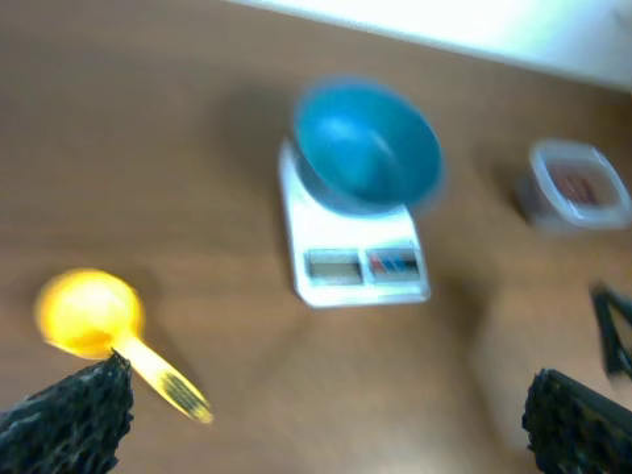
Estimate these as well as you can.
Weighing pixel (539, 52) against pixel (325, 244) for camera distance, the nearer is pixel (325, 244).
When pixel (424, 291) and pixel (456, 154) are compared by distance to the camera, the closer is pixel (424, 291).
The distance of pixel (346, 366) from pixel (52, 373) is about two hundred fifty-seven millimetres.
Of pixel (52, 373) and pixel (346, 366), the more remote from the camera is pixel (346, 366).
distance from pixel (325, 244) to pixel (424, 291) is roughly one hundred twenty-nine millimetres
